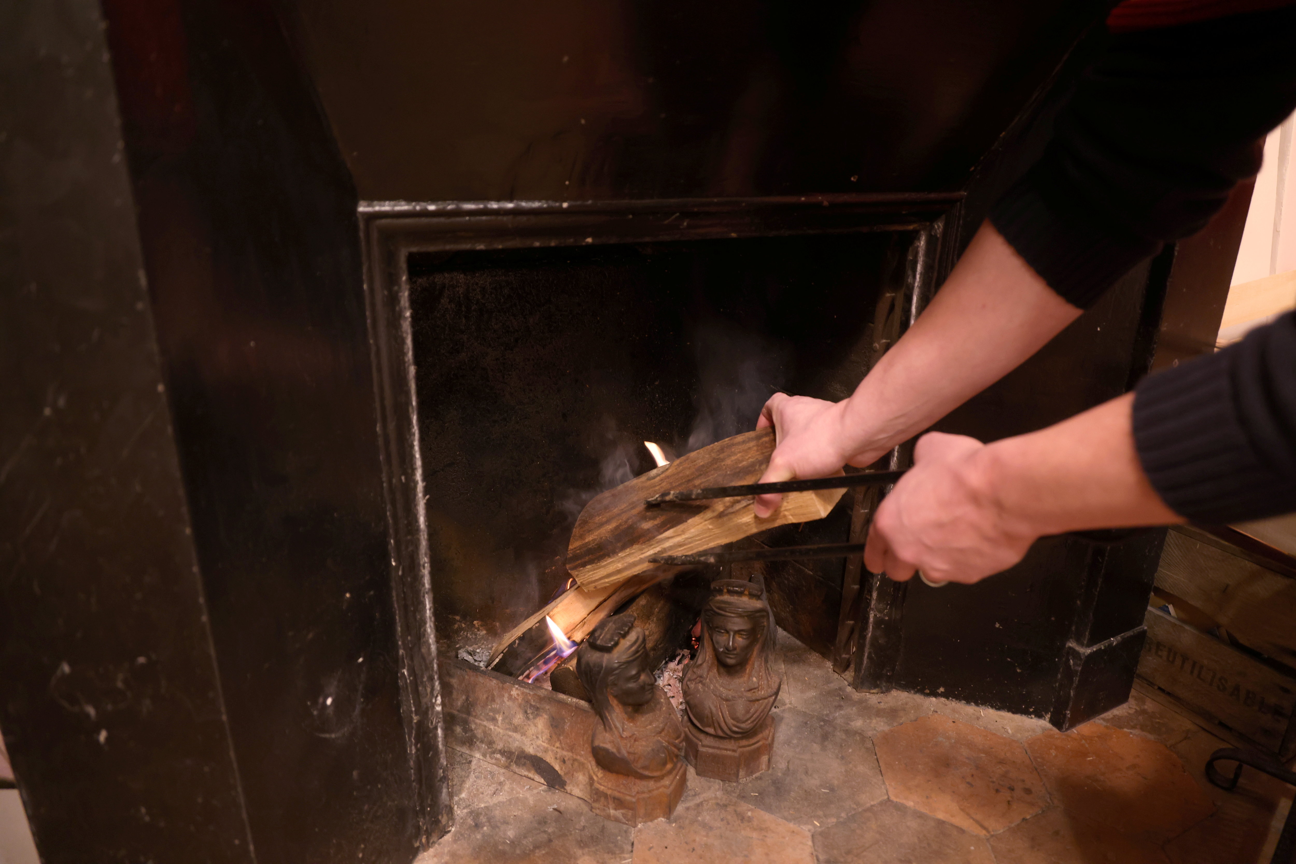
Planning a pinch grasp on the wood log located at (681,525): how wide is it? (in centimetres) -> Just about 8.7 centimetres.
I need to know which is nearer the camera, the metal fire tongs located at (827,545) or the wood log located at (681,525). -> Pretty sure it's the metal fire tongs.
10 centimetres of clearance, enough for the metal fire tongs located at (827,545)? (Y/N) -> Y
